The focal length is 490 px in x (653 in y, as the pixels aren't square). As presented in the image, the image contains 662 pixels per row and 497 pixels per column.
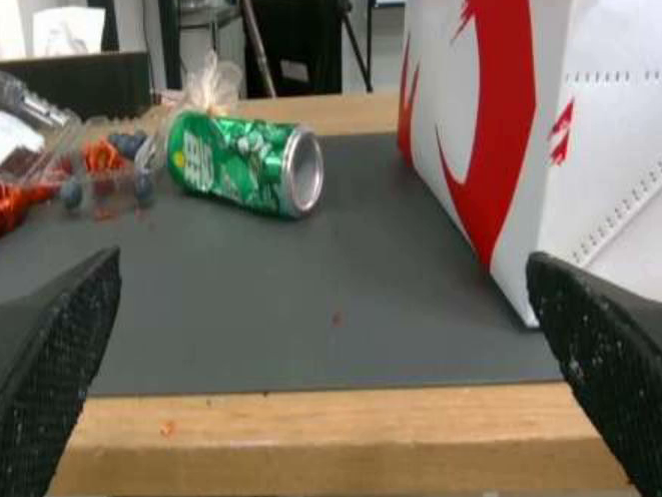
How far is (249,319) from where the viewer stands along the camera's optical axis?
284 mm

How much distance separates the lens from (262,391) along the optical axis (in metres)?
0.236

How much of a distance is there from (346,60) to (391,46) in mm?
305

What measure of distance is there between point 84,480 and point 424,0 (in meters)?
0.327

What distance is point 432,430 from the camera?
0.706 feet

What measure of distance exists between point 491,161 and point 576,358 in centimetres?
19.5

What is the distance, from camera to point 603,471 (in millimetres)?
215

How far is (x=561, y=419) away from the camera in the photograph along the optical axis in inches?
8.65

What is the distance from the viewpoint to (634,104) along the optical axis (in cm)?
23.8

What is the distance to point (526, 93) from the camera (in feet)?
0.830

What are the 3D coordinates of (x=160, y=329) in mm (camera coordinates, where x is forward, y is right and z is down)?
(275, -100, 35)

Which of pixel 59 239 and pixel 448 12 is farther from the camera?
pixel 59 239

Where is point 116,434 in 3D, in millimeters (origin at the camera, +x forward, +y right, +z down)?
(216, -99, 65)

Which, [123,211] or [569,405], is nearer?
[569,405]

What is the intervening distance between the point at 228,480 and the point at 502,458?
0.118 metres

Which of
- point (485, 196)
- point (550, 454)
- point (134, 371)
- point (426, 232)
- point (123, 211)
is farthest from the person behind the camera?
point (123, 211)

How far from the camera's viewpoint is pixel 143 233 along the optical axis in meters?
0.379

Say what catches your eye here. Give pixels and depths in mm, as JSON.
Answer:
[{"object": "bag", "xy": [598, 78], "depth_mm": 233}]
